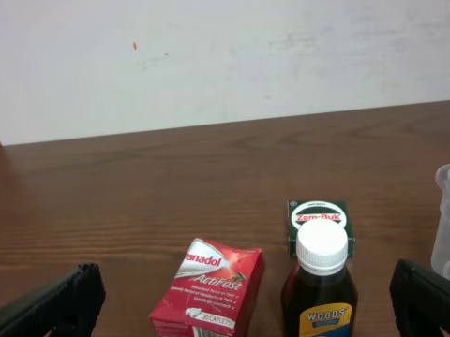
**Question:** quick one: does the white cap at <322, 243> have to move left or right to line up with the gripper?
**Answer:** Left.

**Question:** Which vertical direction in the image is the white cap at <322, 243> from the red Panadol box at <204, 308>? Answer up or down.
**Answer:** Up.

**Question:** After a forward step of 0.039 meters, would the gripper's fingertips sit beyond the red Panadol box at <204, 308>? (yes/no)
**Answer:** No.

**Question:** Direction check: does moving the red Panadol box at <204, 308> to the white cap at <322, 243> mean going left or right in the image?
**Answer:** Right.

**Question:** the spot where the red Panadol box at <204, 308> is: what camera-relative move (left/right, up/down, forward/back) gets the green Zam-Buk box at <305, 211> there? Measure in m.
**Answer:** Left 0.097 meters, down 0.063 meters, back 0.093 meters.

